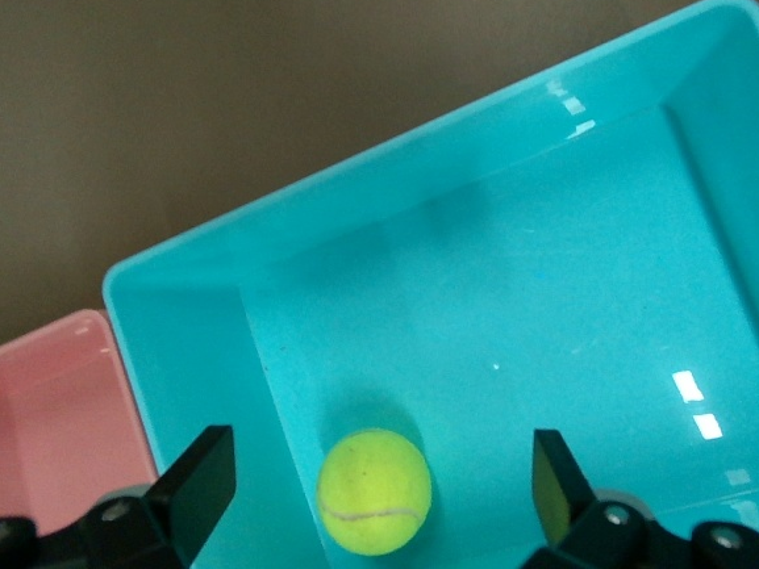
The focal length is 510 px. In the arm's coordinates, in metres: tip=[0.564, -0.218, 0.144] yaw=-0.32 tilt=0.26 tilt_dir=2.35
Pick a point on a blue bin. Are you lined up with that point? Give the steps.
Blue bin: at (433, 216)
Spot straight below the gripper: (461, 352)
Gap right in the image ~ -0.016 m
Gap up in the image ~ 0.084 m
Image right, in the arm's axes = (cos(yaw), sin(yaw)) = (cos(-0.32), sin(-0.32)) = (0.949, -0.315)
Image up, in the arm's axes = (-sin(yaw), cos(yaw)) = (0.315, 0.949)
Move = gap right * image right + gap up * image up = -0.016 * (0.949, -0.315) + 0.084 * (0.315, 0.949) = (0.011, 0.085) m
New position = tip + move = (0.564, -0.218) + (0.011, 0.085) = (0.575, -0.133) m
Length of the move = sqrt(0.011**2 + 0.085**2) = 0.086 m
Lined up (within 0.02 m)? 0.086 >= 0.02, so no
